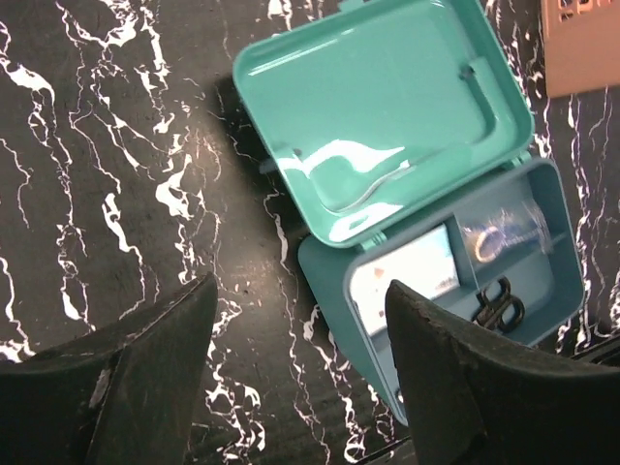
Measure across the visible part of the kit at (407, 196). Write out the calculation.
True size: about 22.1 cm
Opposite edges: (300, 246), (531, 139)
Apparent size = sqrt((531 - 300)^2 + (246 - 139)^2) = 255 px
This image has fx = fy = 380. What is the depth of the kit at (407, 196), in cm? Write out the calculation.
Distance from the camera = focal length * true size / apparent size = 380 * 22.1 / 255 = 32.9 cm
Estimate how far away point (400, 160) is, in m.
0.310
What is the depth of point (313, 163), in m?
0.293
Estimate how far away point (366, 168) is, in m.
0.303
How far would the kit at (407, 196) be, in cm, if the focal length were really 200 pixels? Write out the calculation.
Distance from the camera = focal length * true size / apparent size = 200 * 22.1 / 255 = 17.3 cm
